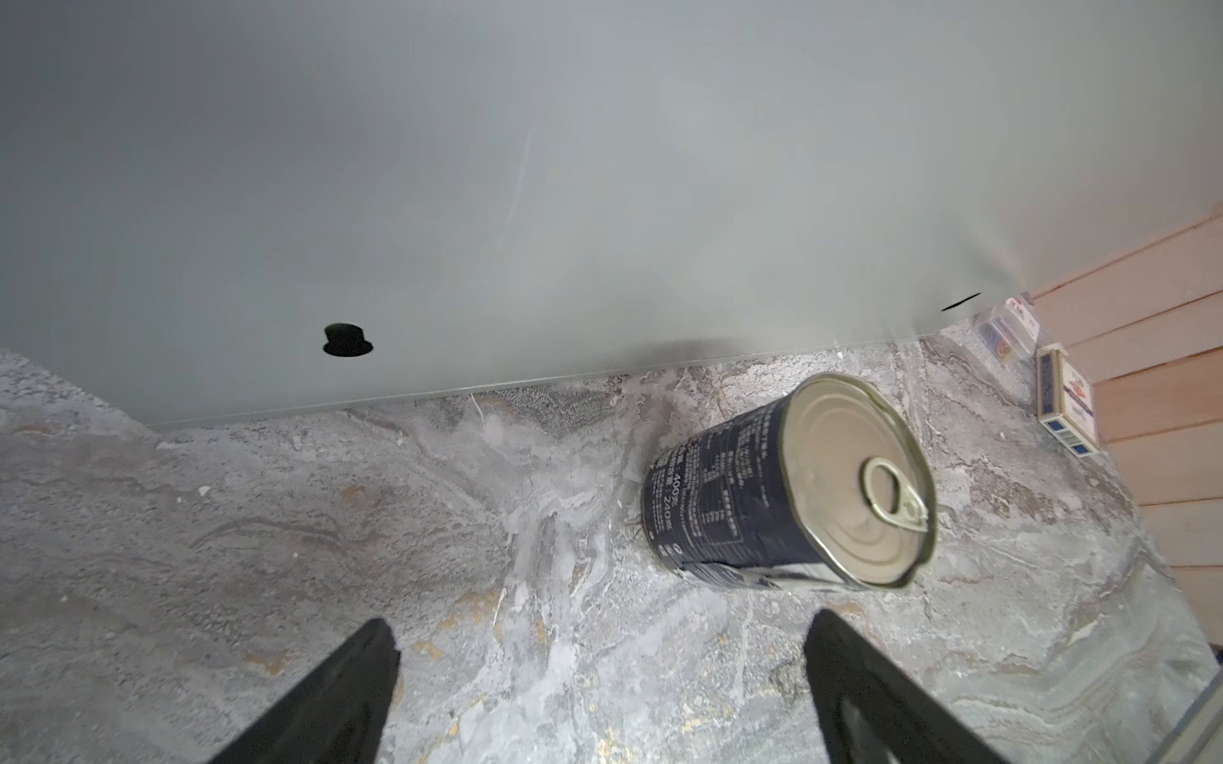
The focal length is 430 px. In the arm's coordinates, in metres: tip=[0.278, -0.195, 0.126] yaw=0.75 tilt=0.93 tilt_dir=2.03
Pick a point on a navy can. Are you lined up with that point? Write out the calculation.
Navy can: at (787, 482)
Going straight down, the gripper lands at: (502, 616)
Offset right in the image: about 0.073 m
Offset up in the image: about 0.040 m
Image right, in the arm's axes = (cos(yaw), sin(yaw)) = (cos(0.75), sin(0.75)) = (0.732, 0.682)
Image up, in the arm's axes = (-sin(yaw), cos(yaw)) = (-0.682, 0.732)
Move = offset right * image right + offset up * image up = 0.073 * (0.732, 0.682) + 0.040 * (-0.682, 0.732) = (0.026, 0.079) m
New position = tip + move = (0.278, -0.195) + (0.026, 0.079) = (0.304, -0.116) m
Length of the move = sqrt(0.026^2 + 0.079^2) = 0.083 m
Lined up (within 0.02 m)? 0.083 >= 0.02, so no
